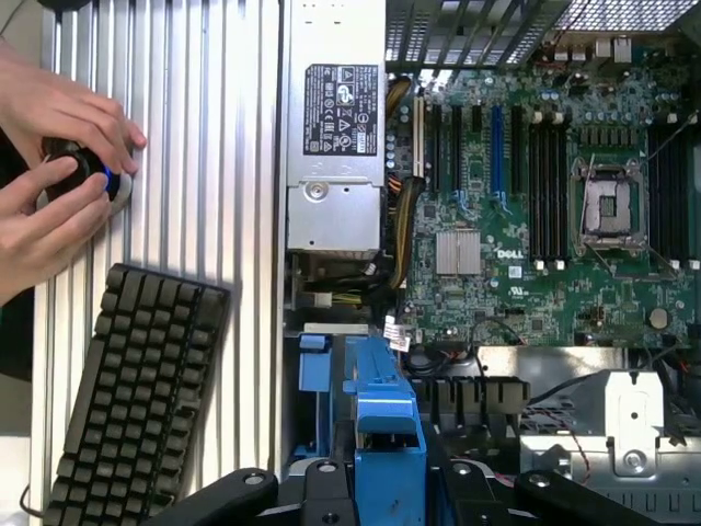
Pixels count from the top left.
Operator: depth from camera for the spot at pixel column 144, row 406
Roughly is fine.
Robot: 418mm
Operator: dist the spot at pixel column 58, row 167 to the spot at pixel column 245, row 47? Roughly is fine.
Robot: 229mm
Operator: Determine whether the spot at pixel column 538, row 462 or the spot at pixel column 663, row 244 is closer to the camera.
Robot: the spot at pixel column 538, row 462
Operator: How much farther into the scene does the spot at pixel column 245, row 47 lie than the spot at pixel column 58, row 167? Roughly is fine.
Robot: 83mm
